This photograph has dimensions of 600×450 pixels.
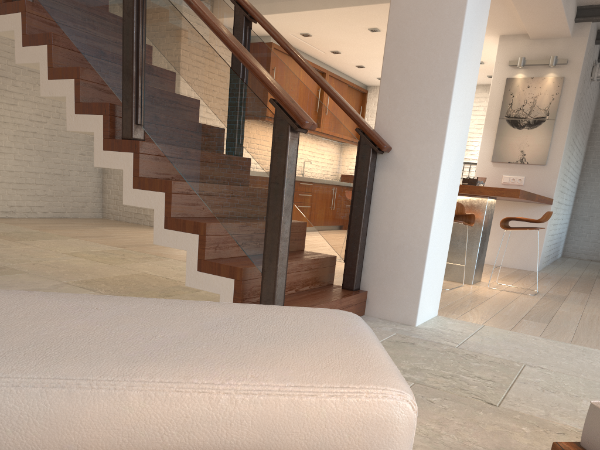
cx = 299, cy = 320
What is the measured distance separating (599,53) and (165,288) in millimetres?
7346

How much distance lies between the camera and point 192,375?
743 millimetres

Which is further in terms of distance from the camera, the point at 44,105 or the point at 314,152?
the point at 44,105

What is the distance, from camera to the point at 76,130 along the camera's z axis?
2.99m

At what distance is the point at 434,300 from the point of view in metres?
3.38

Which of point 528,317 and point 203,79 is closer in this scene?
point 203,79

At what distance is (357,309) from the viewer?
126 inches

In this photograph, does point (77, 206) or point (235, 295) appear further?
point (77, 206)

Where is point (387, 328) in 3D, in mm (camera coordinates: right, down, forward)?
(519, 49, 3046)

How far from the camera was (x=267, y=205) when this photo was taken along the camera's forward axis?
94.4 inches

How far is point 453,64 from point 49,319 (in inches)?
106

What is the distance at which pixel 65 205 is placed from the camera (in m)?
7.32

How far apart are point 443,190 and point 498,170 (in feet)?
13.5

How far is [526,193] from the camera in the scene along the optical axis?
452cm

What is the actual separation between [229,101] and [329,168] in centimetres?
93

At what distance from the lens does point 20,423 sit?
0.68m

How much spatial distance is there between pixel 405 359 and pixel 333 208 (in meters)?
1.21

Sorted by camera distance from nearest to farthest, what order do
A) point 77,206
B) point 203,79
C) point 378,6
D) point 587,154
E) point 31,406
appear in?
1. point 31,406
2. point 203,79
3. point 378,6
4. point 77,206
5. point 587,154

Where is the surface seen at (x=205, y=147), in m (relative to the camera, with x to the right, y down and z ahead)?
(-0.47, -0.87, 2.58)

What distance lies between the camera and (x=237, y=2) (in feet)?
11.1

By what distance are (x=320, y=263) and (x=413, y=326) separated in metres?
0.70

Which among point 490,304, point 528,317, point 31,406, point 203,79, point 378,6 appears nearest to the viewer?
point 31,406

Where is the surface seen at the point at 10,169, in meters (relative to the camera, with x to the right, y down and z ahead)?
(-3.73, -1.94, 6.57)
